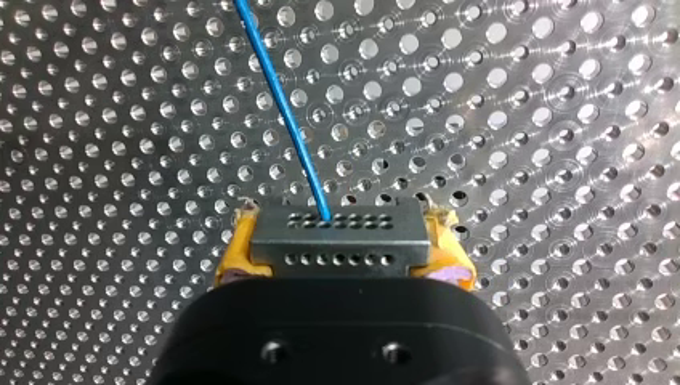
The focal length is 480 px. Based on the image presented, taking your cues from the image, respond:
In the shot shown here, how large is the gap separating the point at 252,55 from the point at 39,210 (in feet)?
0.655

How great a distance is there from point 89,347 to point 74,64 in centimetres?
21.3

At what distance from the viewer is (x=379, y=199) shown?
266 millimetres

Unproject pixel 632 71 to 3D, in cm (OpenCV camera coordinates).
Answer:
(13.1, -5.6, 21.4)

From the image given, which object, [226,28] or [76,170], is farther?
[76,170]

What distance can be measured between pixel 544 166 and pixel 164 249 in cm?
23.7

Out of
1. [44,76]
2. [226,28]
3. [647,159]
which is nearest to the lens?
[647,159]

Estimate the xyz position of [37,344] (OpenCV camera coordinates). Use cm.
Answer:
(-24.1, 11.7, 38.6)

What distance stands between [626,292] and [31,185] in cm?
37.1

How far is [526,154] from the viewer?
0.238 m

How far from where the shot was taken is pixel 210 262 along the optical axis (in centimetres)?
31.2

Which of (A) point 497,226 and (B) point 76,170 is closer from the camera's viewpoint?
(A) point 497,226

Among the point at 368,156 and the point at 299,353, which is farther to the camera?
the point at 368,156

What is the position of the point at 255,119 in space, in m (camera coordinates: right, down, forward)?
(-0.046, -0.044, 0.269)

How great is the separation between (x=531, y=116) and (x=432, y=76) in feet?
0.168

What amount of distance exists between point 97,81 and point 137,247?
109 millimetres

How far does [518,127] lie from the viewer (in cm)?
23.4

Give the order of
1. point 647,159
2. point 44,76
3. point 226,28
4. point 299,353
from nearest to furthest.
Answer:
point 299,353
point 647,159
point 226,28
point 44,76

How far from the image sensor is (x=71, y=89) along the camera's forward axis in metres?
0.289

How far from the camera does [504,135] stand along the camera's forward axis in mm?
237

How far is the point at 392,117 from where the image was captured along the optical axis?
0.247 m

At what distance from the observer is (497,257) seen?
0.856 ft

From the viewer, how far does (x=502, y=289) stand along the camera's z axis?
10.52 inches
